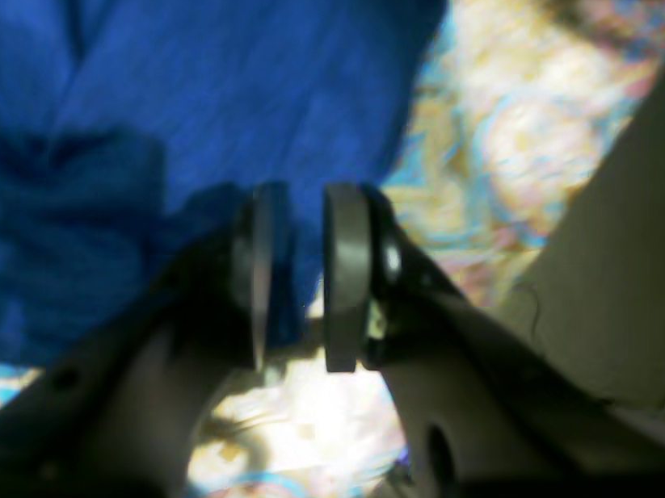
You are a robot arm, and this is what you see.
**In three-dimensional space, how far apart are the point at (631, 400) and the point at (321, 73)? Use centimeters. A rough figure will do. Just the number.**
151

**Estimate the distance between the camera and the point at (634, 92). Use centimeters. A rough figure will do. Just the number.**
26

**How far is the point at (84, 259) from where the picture was taken? Use centimeters. A rough figure will do. Just the number.**
16

**Which of the point at (631, 400) and the point at (343, 73) is at the greater distance from the camera?**
point at (631, 400)

**I'd like the distance from the camera to the point at (321, 73). Use centimeters. A rough figure will do. Just the number.**
18

